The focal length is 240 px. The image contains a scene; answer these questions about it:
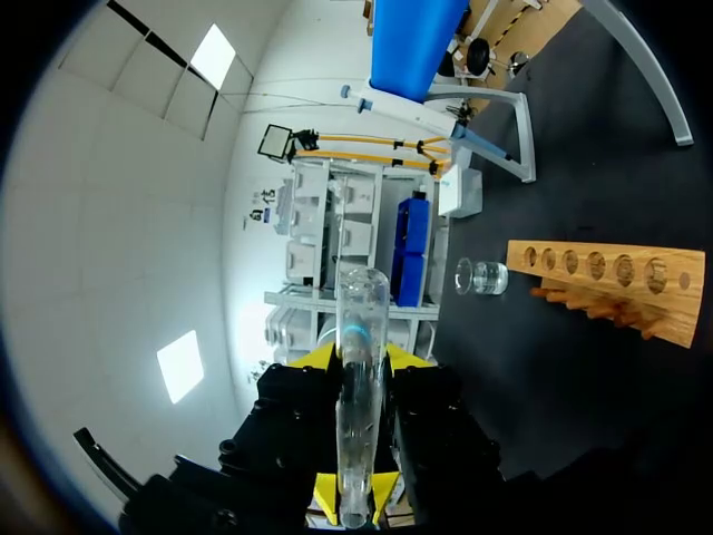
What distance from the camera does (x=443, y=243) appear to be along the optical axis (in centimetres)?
202.7

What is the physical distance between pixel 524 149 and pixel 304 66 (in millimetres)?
3035

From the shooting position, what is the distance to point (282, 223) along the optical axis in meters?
2.327

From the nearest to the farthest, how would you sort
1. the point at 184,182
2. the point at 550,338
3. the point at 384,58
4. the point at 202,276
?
the point at 384,58 → the point at 550,338 → the point at 184,182 → the point at 202,276

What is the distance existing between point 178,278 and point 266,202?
3.949 ft

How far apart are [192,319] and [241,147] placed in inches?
76.78

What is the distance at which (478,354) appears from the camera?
0.417m

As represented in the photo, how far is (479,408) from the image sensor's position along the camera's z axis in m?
0.356

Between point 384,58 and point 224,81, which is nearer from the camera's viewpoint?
point 384,58

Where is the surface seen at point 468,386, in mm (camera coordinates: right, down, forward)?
(238, 279, 428)

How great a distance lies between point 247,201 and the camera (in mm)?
2307

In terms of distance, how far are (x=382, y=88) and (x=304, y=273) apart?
171.1 cm

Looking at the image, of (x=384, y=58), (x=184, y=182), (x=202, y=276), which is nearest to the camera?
(x=384, y=58)

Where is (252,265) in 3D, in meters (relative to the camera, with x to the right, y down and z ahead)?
(-1.191, 0.061, 2.385)

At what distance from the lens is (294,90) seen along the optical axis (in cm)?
215.7

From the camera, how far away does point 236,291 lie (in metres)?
2.422

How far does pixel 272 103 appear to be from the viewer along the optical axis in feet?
7.097

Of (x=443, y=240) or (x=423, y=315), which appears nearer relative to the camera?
(x=423, y=315)

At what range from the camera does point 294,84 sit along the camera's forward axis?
2146 millimetres

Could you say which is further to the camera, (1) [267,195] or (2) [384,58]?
(1) [267,195]

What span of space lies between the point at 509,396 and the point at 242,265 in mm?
2633

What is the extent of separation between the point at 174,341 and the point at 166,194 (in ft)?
4.233

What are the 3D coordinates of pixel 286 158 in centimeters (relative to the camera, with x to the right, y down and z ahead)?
(-54.2, -74.1, 154.8)
